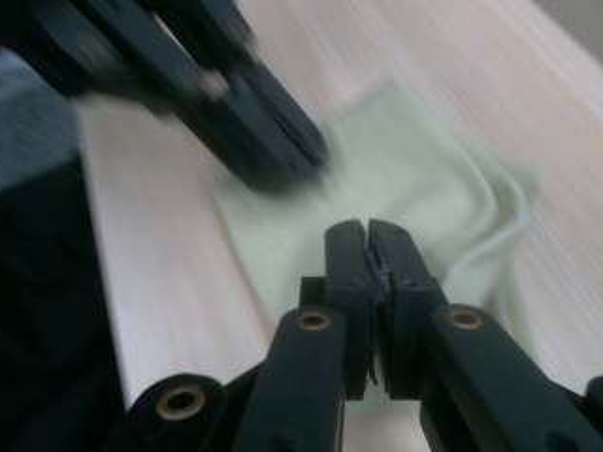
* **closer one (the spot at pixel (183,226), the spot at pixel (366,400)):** spot at pixel (366,400)
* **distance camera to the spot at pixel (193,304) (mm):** 143
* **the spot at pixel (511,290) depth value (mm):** 126
